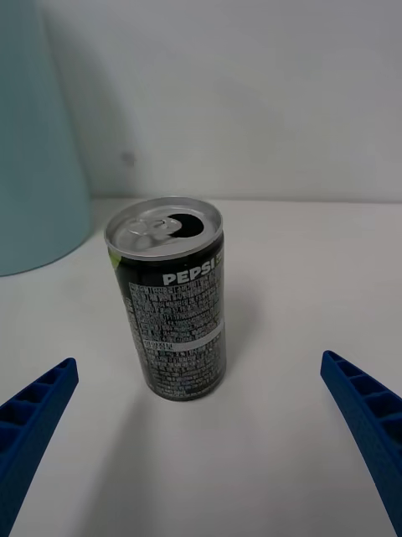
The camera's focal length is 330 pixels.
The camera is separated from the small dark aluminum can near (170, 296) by 14 cm.
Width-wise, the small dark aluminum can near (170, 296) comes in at 5 cm.
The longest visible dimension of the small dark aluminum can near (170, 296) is 11 cm.
